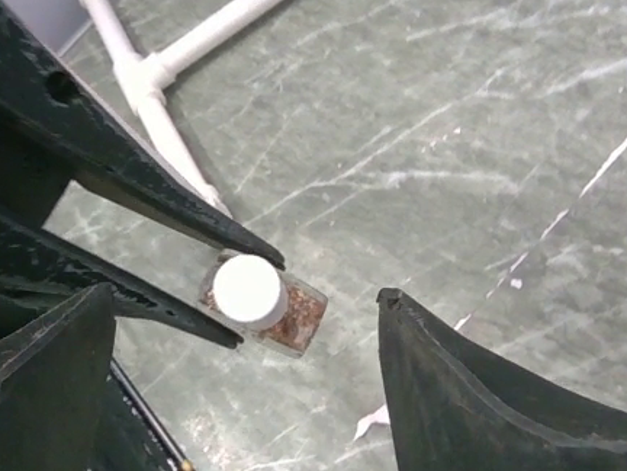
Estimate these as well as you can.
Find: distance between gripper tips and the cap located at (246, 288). ~0.006 m
